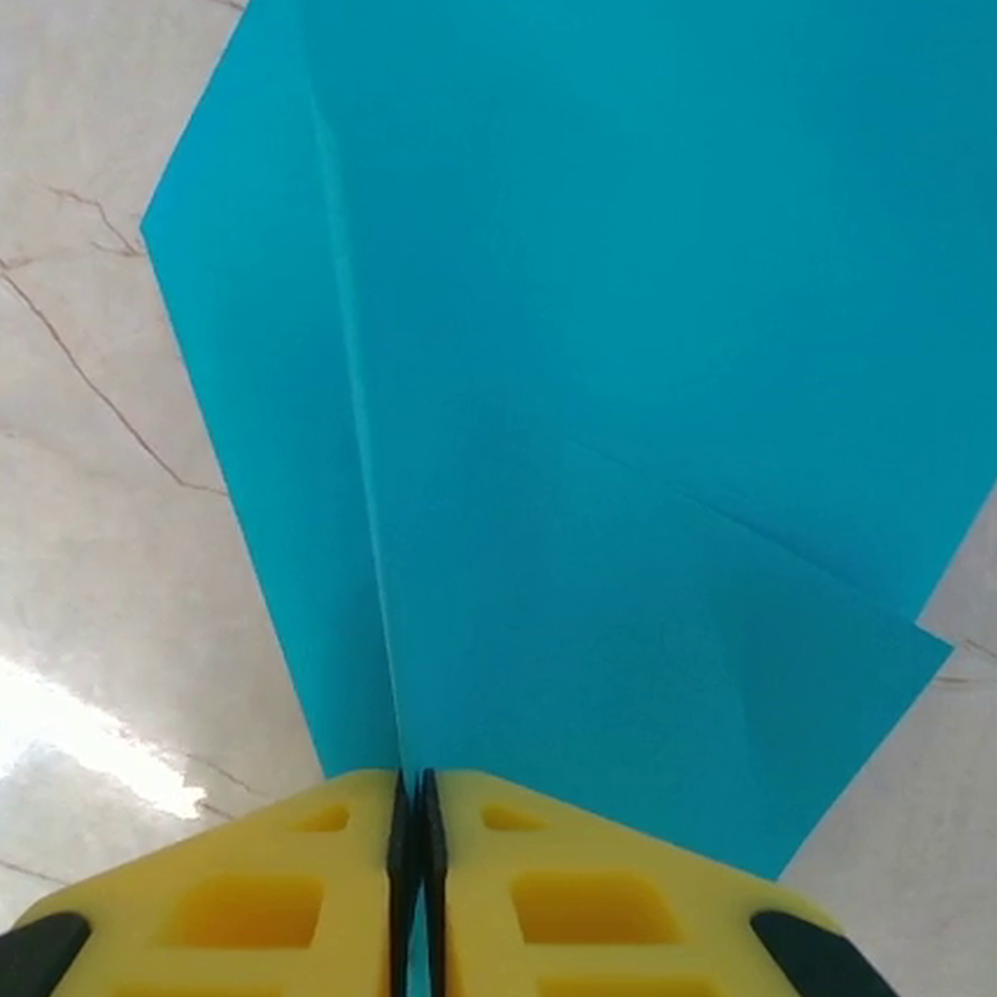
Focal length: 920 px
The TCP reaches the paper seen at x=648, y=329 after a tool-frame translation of 2.4 cm right, 4.3 cm up and 2.6 cm forward.
